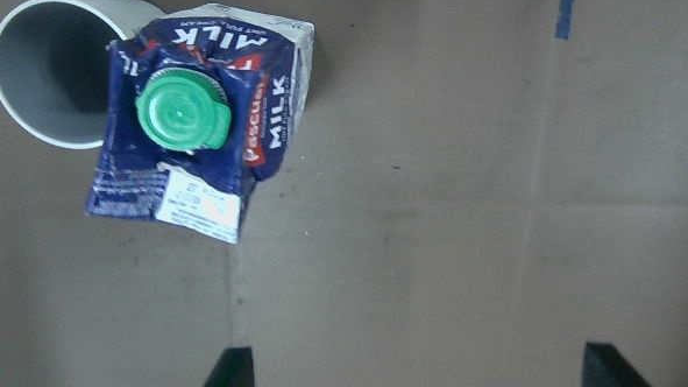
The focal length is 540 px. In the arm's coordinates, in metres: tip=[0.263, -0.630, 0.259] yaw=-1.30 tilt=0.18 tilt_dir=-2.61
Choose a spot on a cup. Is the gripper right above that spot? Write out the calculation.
Cup: pixel (55, 37)
Where the gripper would land: (375, 147)
Error right in the image ≈ -0.192 m
Error up in the image ≈ 0.089 m
Image right, in the arm's axes = (cos(yaw), sin(yaw)) = (cos(-1.30), sin(-1.30)) = (0.267, -0.964)
Image up, in the arm's axes = (-sin(yaw), cos(yaw)) = (0.964, 0.267)
Move = error right × image right + error up × image up = -0.192 × (0.267, -0.964) + 0.089 × (0.964, 0.267) = (0.035, 0.209) m
Target = tip + move = (0.263, -0.630) + (0.035, 0.209) = (0.298, -0.421) m
Length of the move = √(0.035² + 0.209²) = 0.212 m
Lined up (within 0.02 m)? 0.212 ≥ 0.02, so no
